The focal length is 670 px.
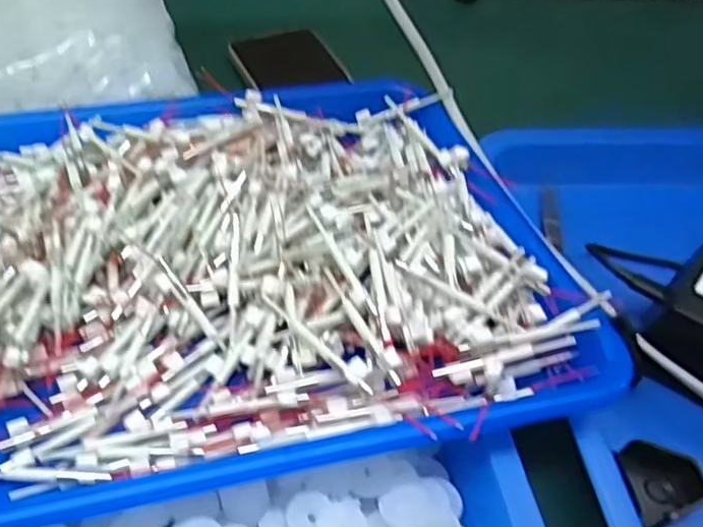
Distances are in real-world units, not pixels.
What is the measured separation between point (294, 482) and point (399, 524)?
0.047m

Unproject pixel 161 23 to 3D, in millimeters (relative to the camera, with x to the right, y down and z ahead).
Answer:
(-127, -159, 434)

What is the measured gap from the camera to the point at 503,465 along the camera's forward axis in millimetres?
318

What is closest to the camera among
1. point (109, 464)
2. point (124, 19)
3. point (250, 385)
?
point (109, 464)

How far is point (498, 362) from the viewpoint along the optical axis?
31.0cm

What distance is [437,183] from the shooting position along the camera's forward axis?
39.5 centimetres

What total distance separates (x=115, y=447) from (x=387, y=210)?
0.593 feet

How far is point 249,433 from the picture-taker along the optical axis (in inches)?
11.03

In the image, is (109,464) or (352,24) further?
(352,24)

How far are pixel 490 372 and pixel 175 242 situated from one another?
0.513 ft

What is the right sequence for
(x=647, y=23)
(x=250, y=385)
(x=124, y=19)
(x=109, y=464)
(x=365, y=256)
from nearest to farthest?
(x=109, y=464)
(x=250, y=385)
(x=365, y=256)
(x=124, y=19)
(x=647, y=23)

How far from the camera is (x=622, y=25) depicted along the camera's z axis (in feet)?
2.272

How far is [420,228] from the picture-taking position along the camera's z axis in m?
0.349

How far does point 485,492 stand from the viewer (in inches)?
12.44

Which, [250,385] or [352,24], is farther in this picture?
[352,24]

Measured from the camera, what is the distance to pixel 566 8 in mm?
685

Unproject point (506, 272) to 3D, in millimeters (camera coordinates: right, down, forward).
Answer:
(71, 5, 350)

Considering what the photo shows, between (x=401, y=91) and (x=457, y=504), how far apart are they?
0.253m

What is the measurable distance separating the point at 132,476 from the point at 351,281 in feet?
0.438

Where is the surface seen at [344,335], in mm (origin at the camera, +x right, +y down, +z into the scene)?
(-5, 35, 324)

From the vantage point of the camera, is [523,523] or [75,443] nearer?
[75,443]

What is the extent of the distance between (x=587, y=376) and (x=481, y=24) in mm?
437

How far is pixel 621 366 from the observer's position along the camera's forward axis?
332mm
